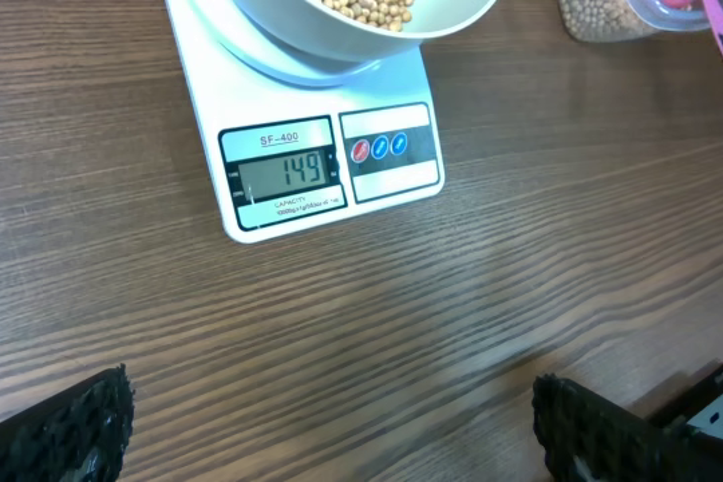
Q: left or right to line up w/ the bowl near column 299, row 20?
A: left
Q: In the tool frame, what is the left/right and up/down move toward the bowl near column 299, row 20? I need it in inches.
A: left 0.7 in, then up 3.0 in
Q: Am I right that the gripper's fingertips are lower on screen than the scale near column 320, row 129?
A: yes
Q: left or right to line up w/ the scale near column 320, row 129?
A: left
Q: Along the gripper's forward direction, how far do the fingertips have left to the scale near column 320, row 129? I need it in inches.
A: 7.3 in
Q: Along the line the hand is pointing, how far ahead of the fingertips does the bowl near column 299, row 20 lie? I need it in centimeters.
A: 13.6 cm
